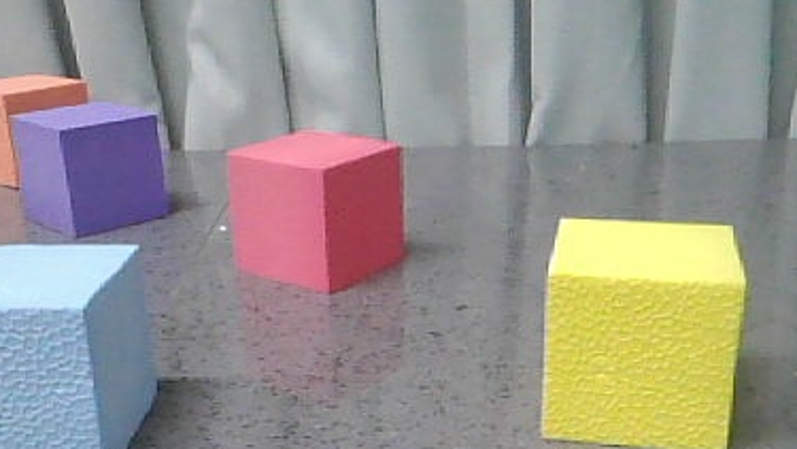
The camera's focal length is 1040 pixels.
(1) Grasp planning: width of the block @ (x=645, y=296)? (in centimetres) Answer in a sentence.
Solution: It's about 5.9cm across.
